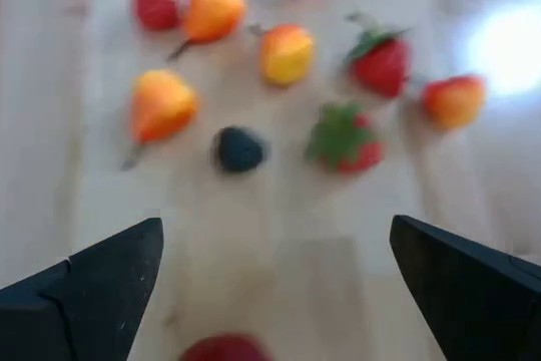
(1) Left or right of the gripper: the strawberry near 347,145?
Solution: right
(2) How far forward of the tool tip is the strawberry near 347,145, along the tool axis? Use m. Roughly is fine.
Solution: 0.05 m
